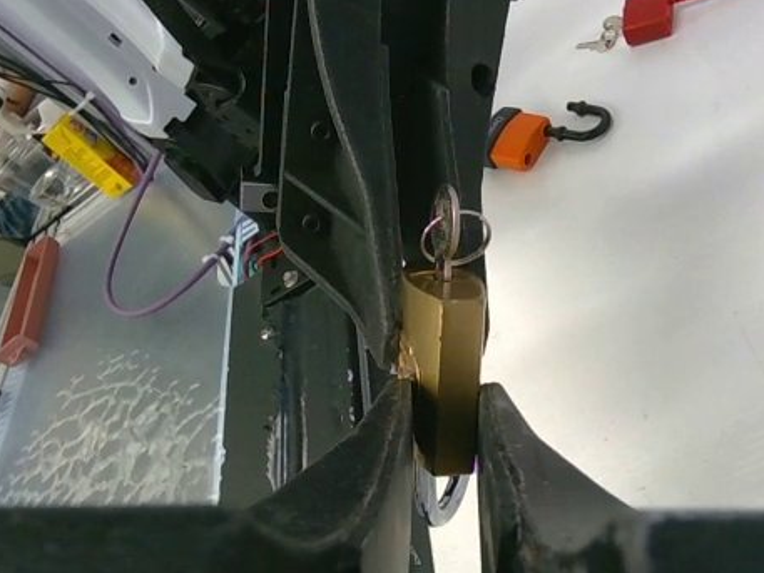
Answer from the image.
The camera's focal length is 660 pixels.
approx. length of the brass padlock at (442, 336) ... 42 mm
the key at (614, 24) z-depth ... 469 mm
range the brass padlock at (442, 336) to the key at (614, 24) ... 416 mm
